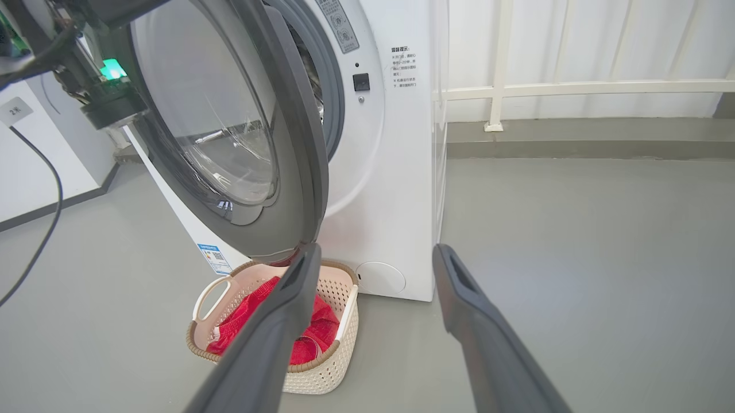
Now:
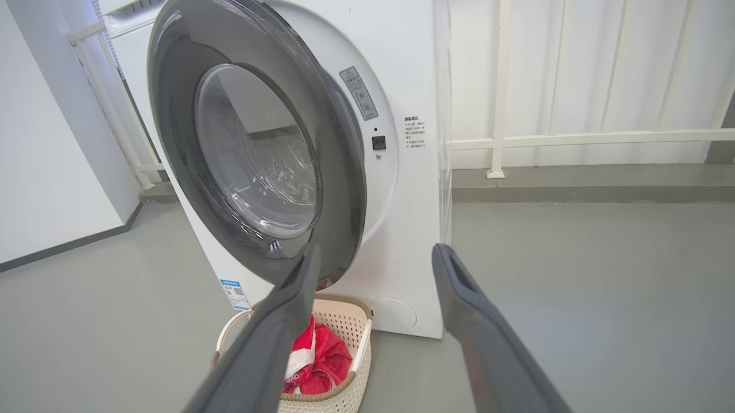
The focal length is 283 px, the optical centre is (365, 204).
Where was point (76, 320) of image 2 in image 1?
[54, 289]
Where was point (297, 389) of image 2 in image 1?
hidden
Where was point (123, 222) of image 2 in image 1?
[98, 185]
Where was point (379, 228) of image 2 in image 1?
[362, 190]
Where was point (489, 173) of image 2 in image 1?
[487, 126]
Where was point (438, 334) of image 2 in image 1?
[428, 297]
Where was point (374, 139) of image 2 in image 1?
[356, 77]
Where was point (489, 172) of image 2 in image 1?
[487, 125]
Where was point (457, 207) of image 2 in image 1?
[451, 164]
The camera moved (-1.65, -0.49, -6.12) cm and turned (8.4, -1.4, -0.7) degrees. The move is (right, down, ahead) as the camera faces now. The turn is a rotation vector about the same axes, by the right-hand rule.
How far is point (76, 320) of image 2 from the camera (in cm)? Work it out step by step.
In image 1: (54, 289)
Lens distortion: too large to triangulate
Depth ≈ 86.8 cm
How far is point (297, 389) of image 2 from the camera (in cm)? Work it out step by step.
In image 1: hidden, so can't triangulate
Depth ≈ 47.4 cm
